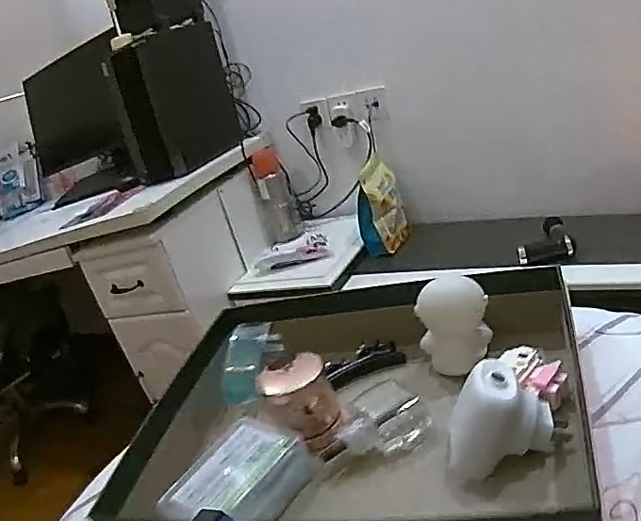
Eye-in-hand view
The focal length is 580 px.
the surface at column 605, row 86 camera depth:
1.20 m
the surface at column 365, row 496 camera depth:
0.32 m
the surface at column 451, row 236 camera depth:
1.43 m
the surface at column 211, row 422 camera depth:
0.43 m
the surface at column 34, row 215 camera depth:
1.91 m
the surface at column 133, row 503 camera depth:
0.33 m
